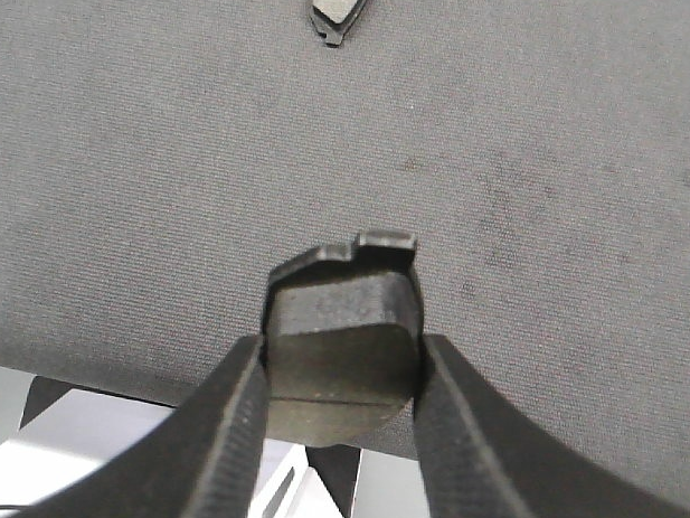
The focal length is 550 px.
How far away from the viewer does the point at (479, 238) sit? About 13.0 inches
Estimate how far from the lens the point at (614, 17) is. About 14.2 inches
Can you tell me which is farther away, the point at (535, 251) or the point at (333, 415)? The point at (535, 251)
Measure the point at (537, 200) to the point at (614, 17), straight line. About 5.5 inches
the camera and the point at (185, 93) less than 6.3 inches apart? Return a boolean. False
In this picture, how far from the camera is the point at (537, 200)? About 13.2 inches
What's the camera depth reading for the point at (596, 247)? About 13.0 inches
